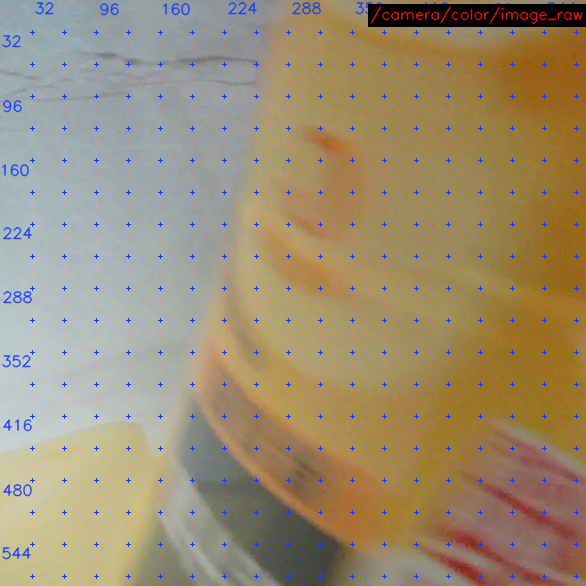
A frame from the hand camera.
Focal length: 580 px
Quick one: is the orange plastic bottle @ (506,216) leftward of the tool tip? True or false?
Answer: false
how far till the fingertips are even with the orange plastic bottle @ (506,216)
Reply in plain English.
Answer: The orange plastic bottle @ (506,216): 0.5 in.
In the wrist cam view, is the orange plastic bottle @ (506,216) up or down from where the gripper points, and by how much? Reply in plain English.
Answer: Jog 1.4 in up.
